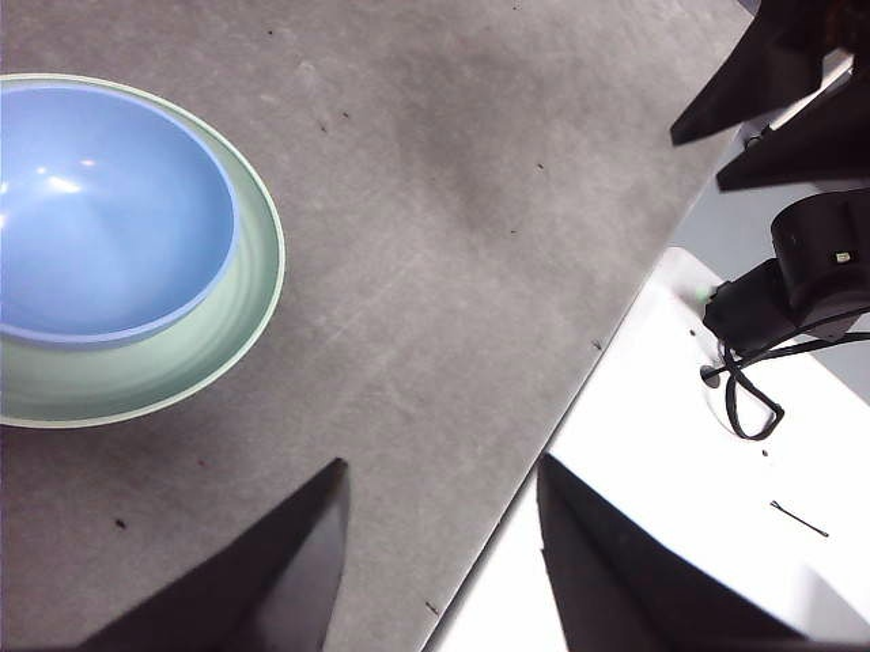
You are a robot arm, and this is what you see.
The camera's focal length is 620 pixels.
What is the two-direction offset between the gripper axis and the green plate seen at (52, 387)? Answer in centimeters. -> left 17.3 cm, then down 4.9 cm
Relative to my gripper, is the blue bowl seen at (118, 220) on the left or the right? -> left
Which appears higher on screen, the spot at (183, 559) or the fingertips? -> the fingertips
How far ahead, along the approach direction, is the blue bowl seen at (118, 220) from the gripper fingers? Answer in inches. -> 8.7 in
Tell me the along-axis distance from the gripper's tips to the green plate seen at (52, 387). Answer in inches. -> 5.5 in
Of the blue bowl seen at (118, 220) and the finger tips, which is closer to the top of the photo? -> the blue bowl seen at (118, 220)
